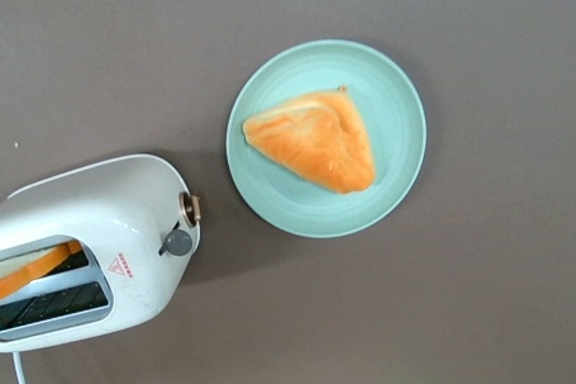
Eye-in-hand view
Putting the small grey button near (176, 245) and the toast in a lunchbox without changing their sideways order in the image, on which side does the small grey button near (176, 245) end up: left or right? Left.
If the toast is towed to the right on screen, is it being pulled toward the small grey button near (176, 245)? No.
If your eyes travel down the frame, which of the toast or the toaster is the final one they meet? The toaster.
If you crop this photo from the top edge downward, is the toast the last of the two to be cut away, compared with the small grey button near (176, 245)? No.
